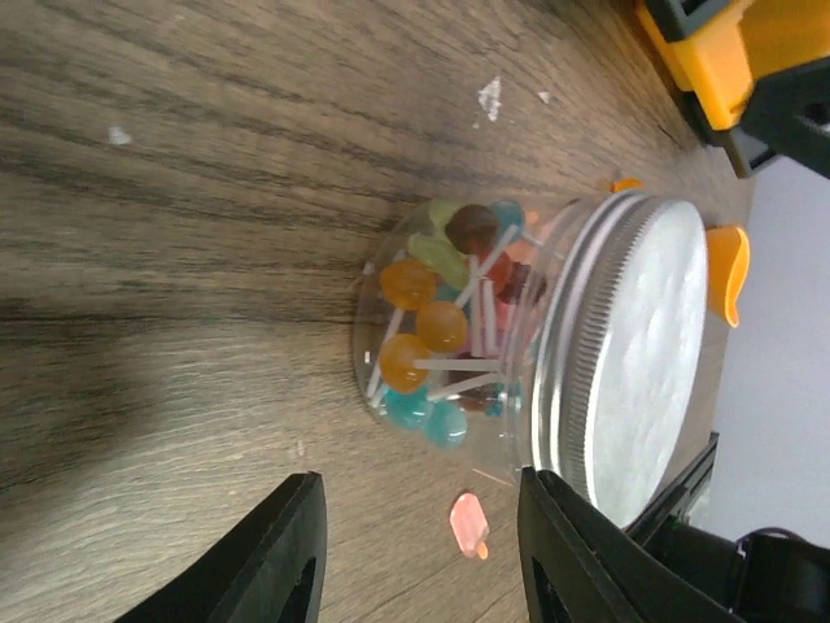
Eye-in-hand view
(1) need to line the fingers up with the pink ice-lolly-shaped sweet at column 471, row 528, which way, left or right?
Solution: right
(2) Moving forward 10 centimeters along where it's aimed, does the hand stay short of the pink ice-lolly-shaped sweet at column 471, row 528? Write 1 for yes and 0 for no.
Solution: 0
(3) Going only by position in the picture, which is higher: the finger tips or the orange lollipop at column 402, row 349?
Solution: the orange lollipop at column 402, row 349
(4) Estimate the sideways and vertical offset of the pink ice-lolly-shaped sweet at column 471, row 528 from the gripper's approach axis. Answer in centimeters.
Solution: right 2, then down 10
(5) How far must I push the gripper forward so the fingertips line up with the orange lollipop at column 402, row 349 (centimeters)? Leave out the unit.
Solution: 4
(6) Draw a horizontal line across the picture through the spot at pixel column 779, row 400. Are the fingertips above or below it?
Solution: below
